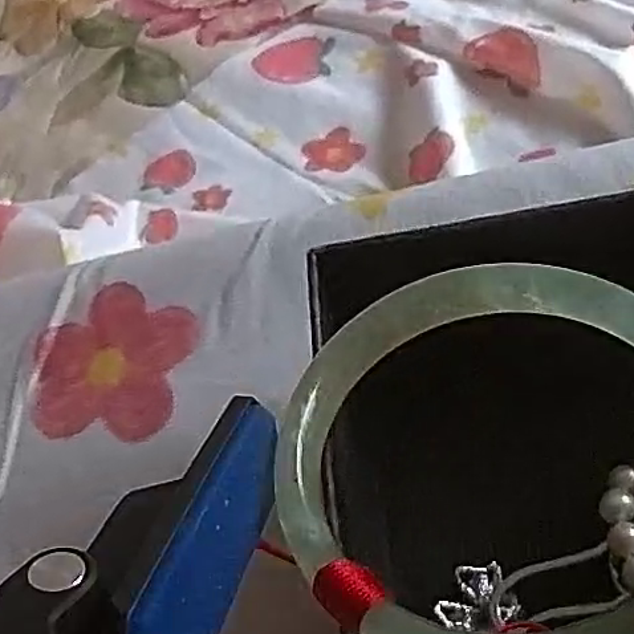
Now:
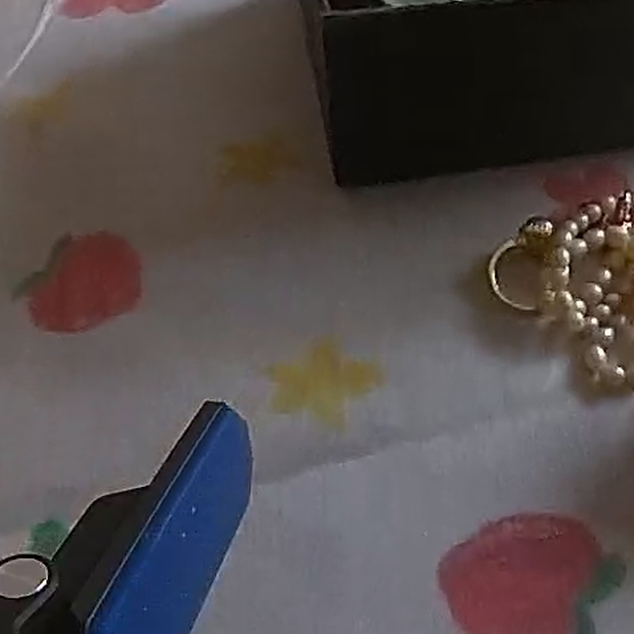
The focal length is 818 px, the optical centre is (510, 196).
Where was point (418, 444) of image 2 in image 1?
out of view
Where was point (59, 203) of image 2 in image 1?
out of view
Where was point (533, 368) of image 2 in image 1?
out of view
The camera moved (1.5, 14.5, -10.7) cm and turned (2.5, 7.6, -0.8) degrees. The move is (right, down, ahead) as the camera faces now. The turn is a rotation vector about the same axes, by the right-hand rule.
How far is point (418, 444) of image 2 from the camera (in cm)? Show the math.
Same point in image 1: out of view, so can't triangulate
Depth: about 17.0 cm
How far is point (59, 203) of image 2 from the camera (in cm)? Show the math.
Same point in image 1: out of view, so can't triangulate
Depth: about 21.2 cm
